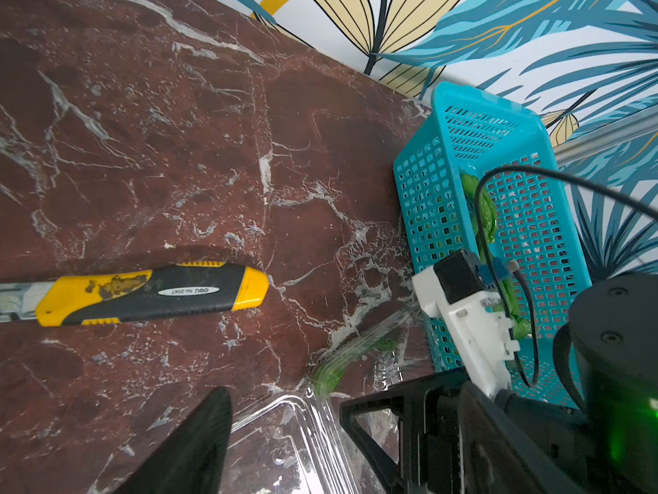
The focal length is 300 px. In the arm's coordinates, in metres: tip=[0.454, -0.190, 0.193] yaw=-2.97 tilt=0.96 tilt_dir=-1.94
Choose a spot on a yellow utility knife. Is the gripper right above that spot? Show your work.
Yellow utility knife: at (202, 287)
Going straight down, the gripper lands at: (212, 360)
Error right in the image ≈ -0.019 m
Error up in the image ≈ 0.048 m
Image right, in the arm's axes = (cos(yaw), sin(yaw)) = (cos(-2.97), sin(-2.97)) = (-0.985, -0.171)
Image up, in the arm's axes = (-sin(yaw), cos(yaw)) = (0.171, -0.985)
Move = error right · image right + error up · image up = -0.019 · (-0.985, -0.171) + 0.048 · (0.171, -0.985) = (0.027, -0.044) m
Target = tip + move = (0.454, -0.190) + (0.027, -0.044) = (0.481, -0.234) m
Length of the move = √(0.027² + (-0.044)²) = 0.052 m
Lined up (within 0.02 m)? 0.052 ≥ 0.02, so no
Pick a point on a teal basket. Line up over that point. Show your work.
Teal basket: at (481, 133)
Going straight down, the gripper lands at: (212, 360)
Error right in the image ≈ 0.298 m
Error up in the image ≈ 0.260 m
Image right, in the arm's axes = (cos(yaw), sin(yaw)) = (cos(-2.97), sin(-2.97)) = (-0.985, -0.171)
Image up, in the arm's axes = (-sin(yaw), cos(yaw)) = (0.171, -0.985)
Move = error right · image right + error up · image up = 0.298 · (-0.985, -0.171) + 0.260 · (0.171, -0.985) = (-0.249, -0.307) m
Target = tip + move = (0.454, -0.190) + (-0.249, -0.307) = (0.205, -0.497) m
Length of the move = √((-0.249)² + (-0.307)²) = 0.395 m
Lined up to begin with (within 0.02 m)? 0.395 ≥ 0.02, so no
